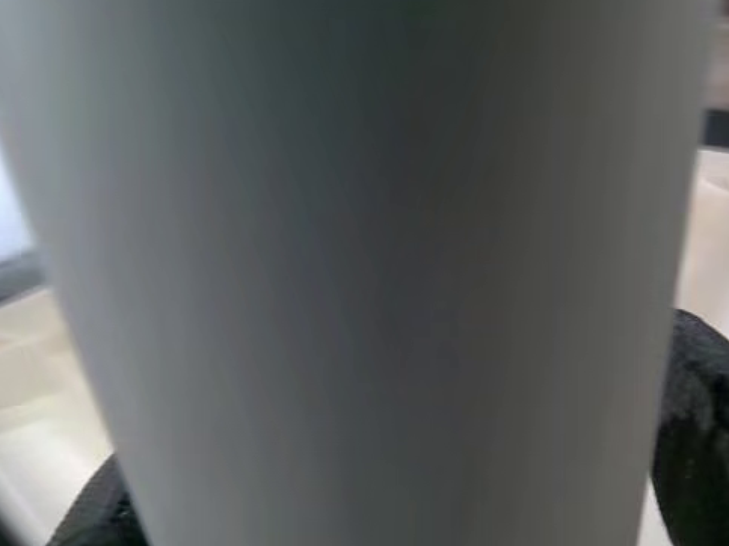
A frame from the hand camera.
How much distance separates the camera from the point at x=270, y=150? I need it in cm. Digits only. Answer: 4.3
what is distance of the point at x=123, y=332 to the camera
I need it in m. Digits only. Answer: 0.054
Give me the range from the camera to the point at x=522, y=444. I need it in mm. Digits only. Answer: 53
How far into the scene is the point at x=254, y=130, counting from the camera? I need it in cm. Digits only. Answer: 4.3
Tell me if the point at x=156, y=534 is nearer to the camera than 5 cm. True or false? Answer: false
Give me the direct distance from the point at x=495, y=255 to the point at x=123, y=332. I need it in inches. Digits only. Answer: 1.3
